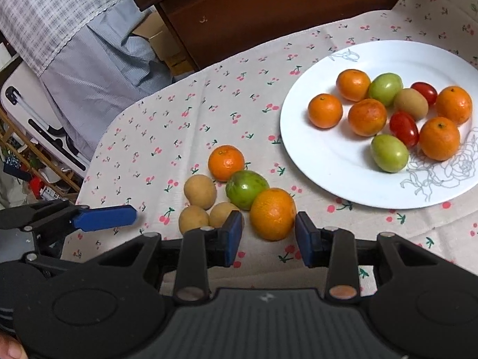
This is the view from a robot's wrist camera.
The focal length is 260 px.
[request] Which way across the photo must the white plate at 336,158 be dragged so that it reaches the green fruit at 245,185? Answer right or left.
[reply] Left.
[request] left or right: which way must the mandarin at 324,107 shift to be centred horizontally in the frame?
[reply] Left.
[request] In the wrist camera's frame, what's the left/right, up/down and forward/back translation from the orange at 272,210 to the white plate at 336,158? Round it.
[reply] Right by 5 cm, then up by 3 cm, then forward by 3 cm.
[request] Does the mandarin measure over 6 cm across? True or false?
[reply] False.
